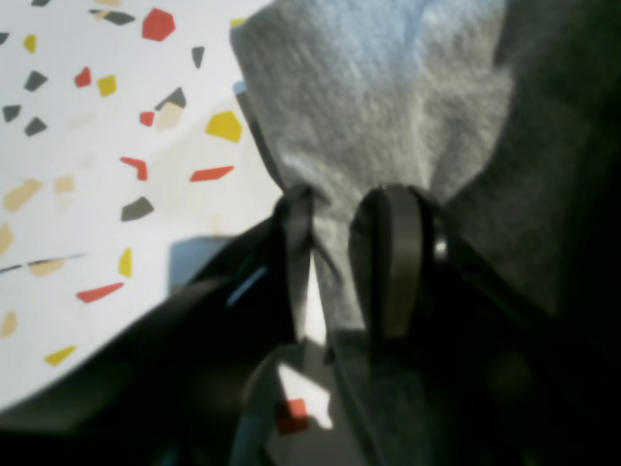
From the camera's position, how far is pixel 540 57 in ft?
0.336

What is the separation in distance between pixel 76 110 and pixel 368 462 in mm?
132

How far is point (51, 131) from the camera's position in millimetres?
121

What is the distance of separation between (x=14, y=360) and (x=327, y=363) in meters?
0.084

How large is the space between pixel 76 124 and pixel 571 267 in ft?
0.492

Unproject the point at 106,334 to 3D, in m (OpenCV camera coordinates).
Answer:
(-0.055, 0.028, 0.108)

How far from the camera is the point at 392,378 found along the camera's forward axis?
9.1cm

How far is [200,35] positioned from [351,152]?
65mm

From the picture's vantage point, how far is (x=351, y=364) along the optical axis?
3.72 inches

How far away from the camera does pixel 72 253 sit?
4.46 inches

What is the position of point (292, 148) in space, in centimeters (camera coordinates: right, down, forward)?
(-0.5, -2.3, 10.4)

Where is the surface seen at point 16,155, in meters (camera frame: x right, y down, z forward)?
(-0.086, -0.023, 0.120)

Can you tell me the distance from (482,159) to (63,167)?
0.399 feet

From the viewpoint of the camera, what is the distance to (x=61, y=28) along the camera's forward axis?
0.128 meters

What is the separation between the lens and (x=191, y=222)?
11.2cm

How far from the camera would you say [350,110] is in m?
0.102

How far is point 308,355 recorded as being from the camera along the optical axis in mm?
99

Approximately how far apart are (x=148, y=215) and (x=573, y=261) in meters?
0.121
